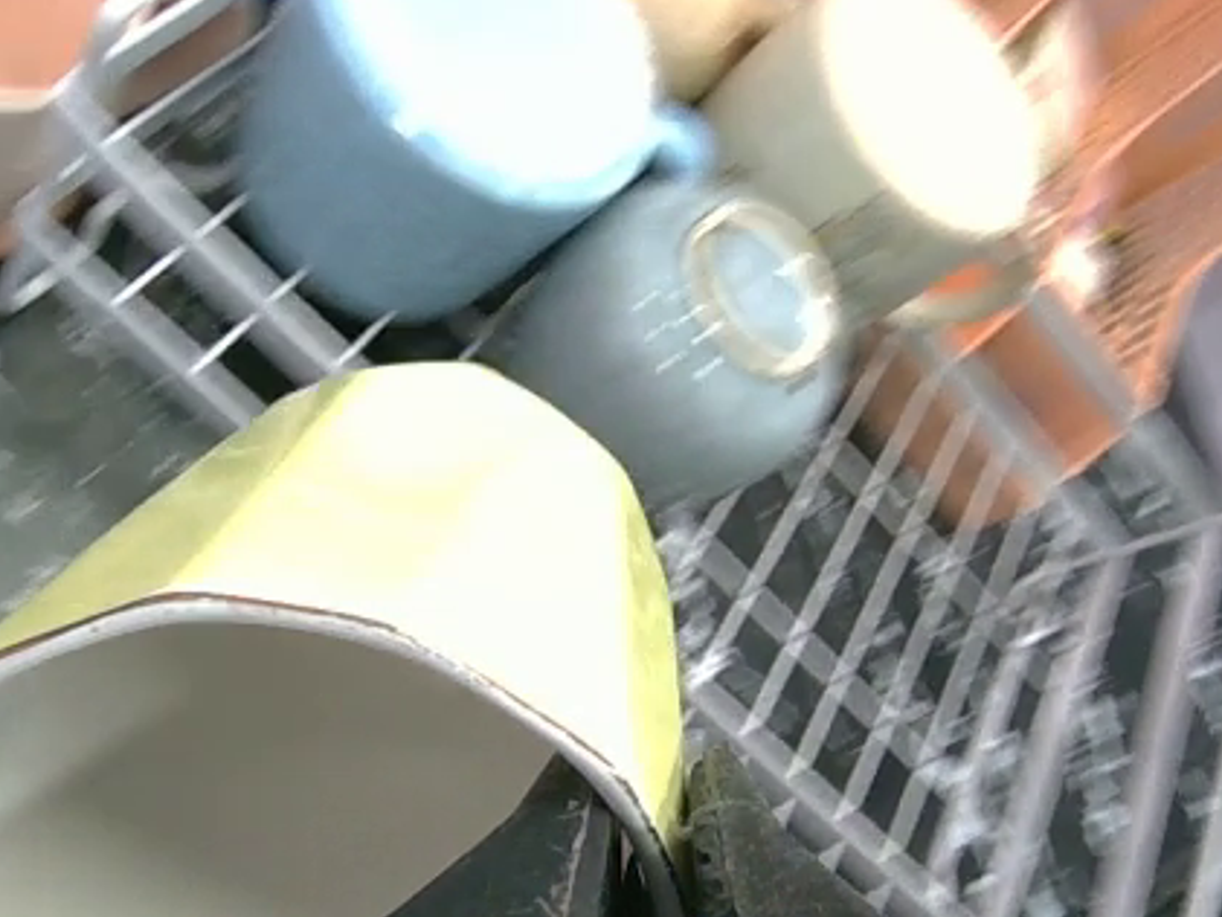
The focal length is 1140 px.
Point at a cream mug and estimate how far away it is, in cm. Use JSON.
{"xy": [880, 120], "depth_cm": 34.9}
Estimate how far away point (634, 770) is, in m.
0.112
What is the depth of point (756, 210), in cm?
34.1
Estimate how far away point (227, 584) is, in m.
0.102
